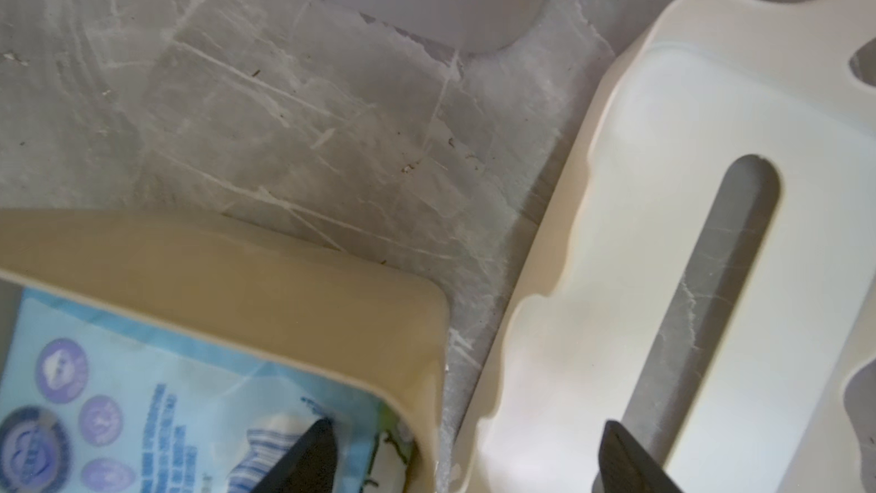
With left and right reversed by mistake, which of the blue tissue pack seen at (146, 410) or the white lid seen at (638, 237) would be picked as 'the one on the right'?
(a) the white lid
(b) the blue tissue pack
b
Hit the blue tissue pack seen at (146, 410) from its right side, as seen in the image: would it move toward the picture's middle?
(a) no
(b) yes
a
Applying a synthetic depth-of-field filter focused right near the lens, which would lose more detail, the blue tissue pack seen at (146, 410) or the white lid seen at (638, 237)?
(a) the blue tissue pack
(b) the white lid
b
If the robot shifts sideways to the camera's left, does it go toward or away from the white lid seen at (638, 237)?
(a) away from
(b) toward
a
Switching sharp focus from the white lid seen at (638, 237) to the blue tissue pack seen at (146, 410), should the focus distance move nearer or farther?
(a) farther
(b) nearer
b
